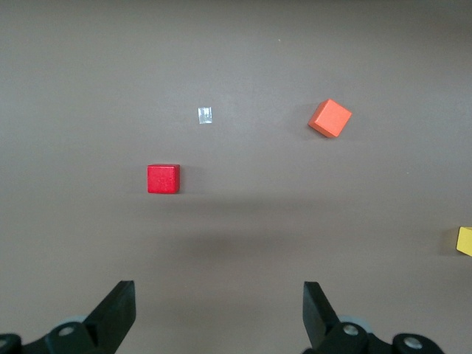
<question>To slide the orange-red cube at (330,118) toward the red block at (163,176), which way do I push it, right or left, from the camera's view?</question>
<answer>Left.</answer>
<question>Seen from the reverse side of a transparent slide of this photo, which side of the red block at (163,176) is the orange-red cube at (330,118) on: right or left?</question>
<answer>Left.</answer>
